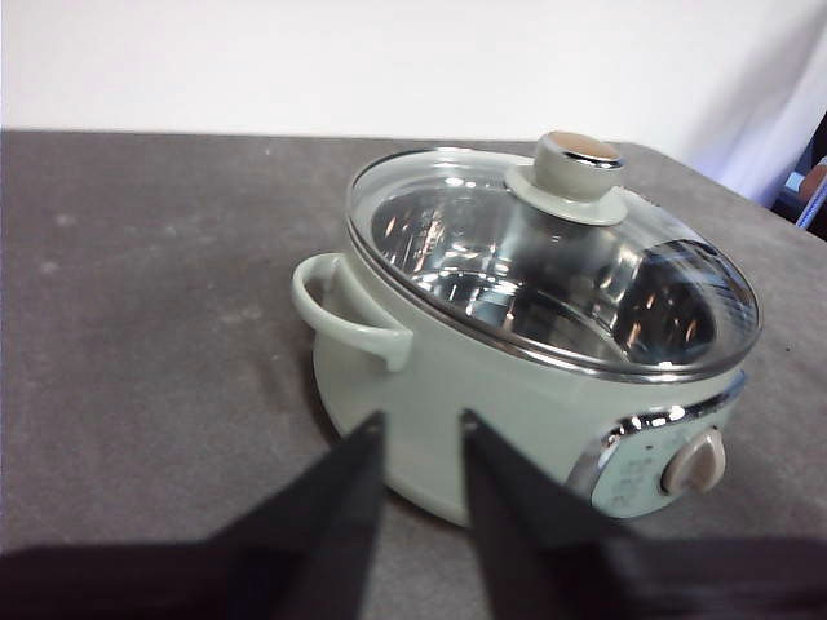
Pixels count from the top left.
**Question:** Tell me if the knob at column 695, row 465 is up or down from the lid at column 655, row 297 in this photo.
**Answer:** Down.

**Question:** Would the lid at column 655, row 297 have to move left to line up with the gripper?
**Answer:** Yes.

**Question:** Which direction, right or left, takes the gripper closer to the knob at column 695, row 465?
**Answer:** Right.

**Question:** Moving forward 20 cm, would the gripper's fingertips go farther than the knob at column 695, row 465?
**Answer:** Yes.

